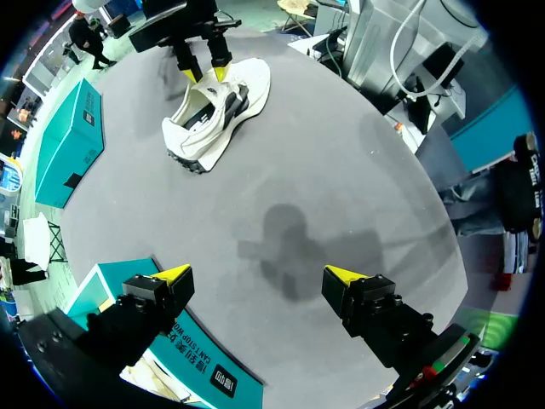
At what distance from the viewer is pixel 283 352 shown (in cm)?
25.6

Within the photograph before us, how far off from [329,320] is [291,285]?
108mm

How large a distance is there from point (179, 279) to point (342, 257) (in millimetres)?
277

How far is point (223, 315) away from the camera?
272 millimetres

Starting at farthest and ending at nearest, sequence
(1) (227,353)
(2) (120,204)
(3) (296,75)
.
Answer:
(3) (296,75) → (2) (120,204) → (1) (227,353)

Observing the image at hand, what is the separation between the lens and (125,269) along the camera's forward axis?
0.20 metres

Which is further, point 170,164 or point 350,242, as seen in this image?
point 170,164

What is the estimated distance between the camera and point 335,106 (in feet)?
1.12

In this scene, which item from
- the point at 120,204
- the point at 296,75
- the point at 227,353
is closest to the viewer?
the point at 227,353

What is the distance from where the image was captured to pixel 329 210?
30.3cm

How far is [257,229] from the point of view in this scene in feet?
0.98

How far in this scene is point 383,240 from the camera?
29.0 centimetres

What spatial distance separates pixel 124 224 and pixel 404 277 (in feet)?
2.01

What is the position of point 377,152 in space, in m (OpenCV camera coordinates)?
(0.236, -0.109, 0.321)

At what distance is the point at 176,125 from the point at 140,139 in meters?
0.18

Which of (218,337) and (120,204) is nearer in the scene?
(218,337)

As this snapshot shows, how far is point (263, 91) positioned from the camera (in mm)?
318

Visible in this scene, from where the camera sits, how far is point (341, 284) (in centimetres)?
8.1

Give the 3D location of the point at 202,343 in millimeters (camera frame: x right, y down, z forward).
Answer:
(-113, 243, 229)

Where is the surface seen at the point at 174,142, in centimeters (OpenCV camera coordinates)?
(-14.3, -9.6, 24.3)

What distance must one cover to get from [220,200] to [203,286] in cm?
15.8

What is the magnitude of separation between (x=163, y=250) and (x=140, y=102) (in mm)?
420

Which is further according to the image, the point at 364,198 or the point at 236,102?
the point at 364,198
